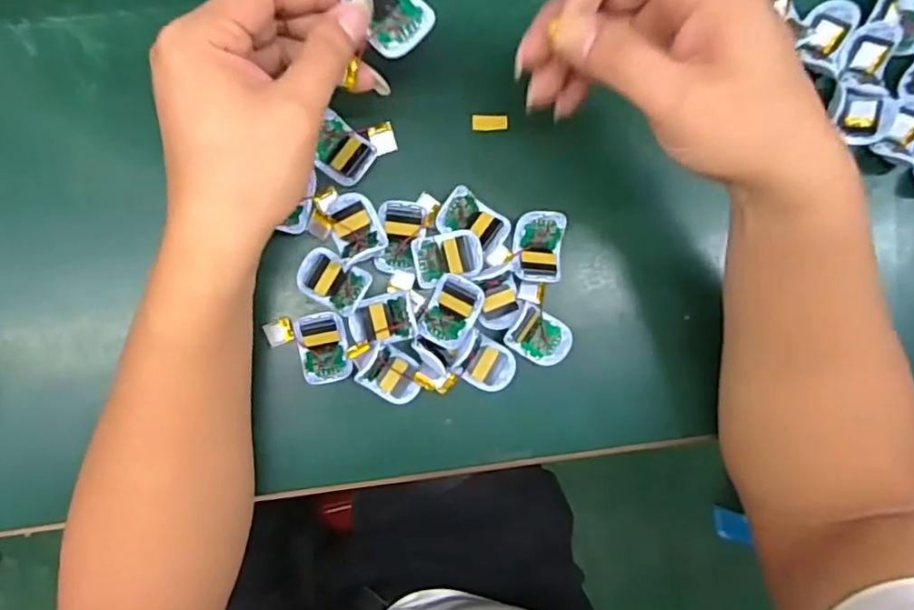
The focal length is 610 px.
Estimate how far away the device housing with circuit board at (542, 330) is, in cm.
37.7
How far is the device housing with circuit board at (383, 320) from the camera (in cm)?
36.8
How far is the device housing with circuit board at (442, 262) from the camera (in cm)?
36.5
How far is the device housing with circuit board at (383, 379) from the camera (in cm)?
37.4
